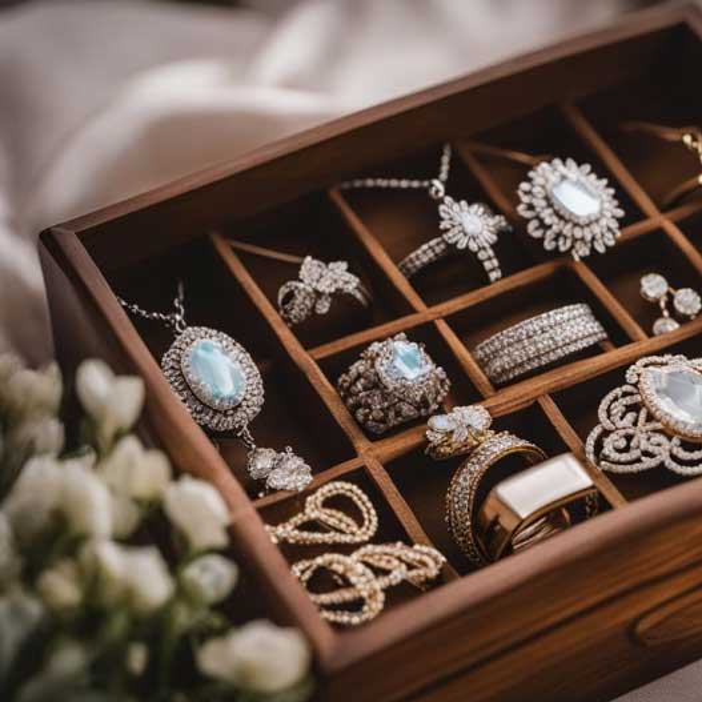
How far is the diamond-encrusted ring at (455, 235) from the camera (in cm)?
35.4
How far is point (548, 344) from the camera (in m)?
0.34
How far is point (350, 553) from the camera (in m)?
0.31
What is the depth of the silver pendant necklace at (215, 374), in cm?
33.0
